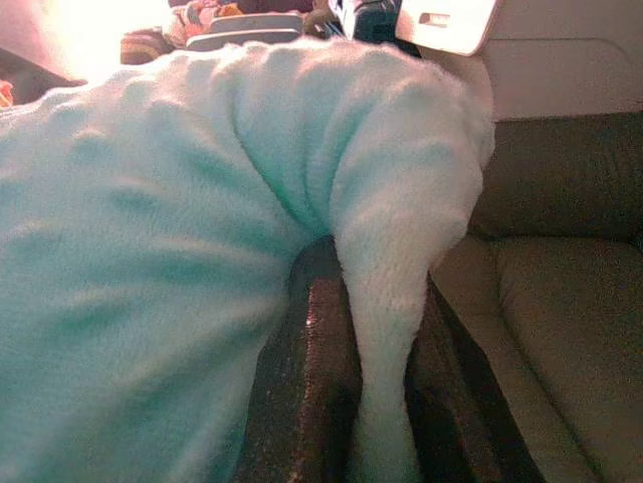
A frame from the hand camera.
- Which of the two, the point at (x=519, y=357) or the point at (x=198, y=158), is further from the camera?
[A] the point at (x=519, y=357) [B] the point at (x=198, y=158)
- A
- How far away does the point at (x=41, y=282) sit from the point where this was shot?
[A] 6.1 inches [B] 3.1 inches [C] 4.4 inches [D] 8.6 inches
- B
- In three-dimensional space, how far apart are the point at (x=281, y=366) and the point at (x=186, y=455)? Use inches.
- 1.0 inches
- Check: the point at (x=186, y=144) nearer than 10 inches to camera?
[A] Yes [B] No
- A
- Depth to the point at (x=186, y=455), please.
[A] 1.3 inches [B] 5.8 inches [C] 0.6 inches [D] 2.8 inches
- D
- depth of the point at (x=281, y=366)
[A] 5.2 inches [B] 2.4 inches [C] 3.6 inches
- B
